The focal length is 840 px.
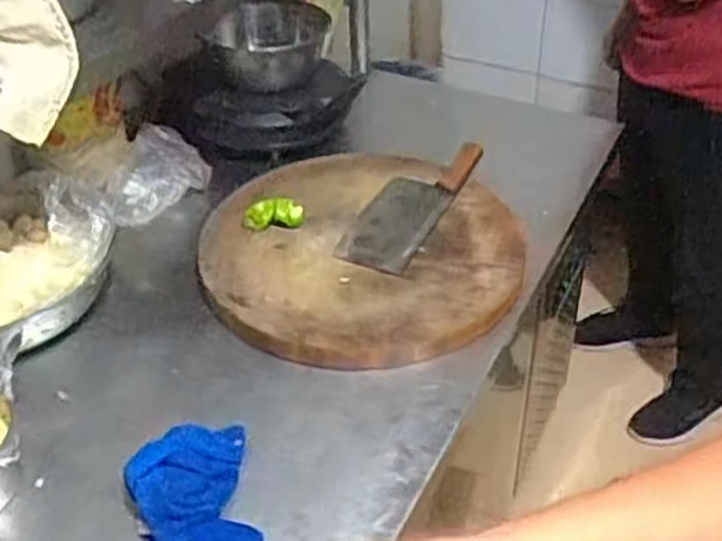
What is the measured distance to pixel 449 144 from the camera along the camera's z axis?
1.519 metres

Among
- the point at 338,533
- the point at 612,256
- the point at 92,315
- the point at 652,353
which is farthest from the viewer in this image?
the point at 652,353

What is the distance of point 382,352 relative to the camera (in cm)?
98.3

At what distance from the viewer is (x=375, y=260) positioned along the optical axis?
1.103 meters

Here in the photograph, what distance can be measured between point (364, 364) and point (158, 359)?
25.3 centimetres

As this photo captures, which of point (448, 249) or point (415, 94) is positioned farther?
point (415, 94)

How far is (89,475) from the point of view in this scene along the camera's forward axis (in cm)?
91.8

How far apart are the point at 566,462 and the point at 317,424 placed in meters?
1.134

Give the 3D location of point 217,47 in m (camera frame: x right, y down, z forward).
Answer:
(-0.229, -0.356, 1.329)

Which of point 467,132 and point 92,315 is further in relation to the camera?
point 467,132

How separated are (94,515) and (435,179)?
25.30 inches

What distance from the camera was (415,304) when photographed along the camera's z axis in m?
1.034

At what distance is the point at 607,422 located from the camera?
191.6cm

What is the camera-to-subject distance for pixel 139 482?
0.830 m

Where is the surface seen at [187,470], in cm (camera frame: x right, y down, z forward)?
(-17.0, 19.5, 85.1)

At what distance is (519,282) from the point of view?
1063mm

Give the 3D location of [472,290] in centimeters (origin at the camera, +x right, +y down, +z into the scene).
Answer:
(14.2, 2.5, 105.5)

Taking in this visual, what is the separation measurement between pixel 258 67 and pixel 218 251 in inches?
14.85

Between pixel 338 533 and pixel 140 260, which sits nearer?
pixel 338 533

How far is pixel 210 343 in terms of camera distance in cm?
106.4

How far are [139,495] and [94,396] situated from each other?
0.689 feet

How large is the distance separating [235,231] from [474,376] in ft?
1.321

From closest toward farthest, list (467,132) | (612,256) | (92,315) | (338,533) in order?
1. (338,533)
2. (92,315)
3. (467,132)
4. (612,256)
